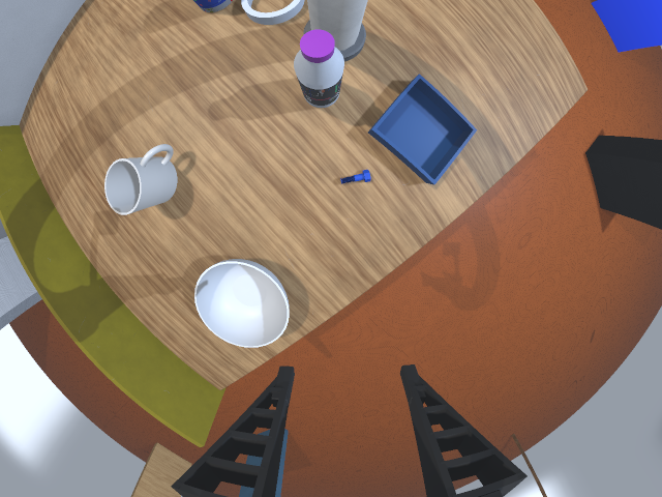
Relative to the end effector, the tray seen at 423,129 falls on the right.
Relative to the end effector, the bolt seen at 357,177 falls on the right.
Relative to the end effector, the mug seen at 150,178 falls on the left.
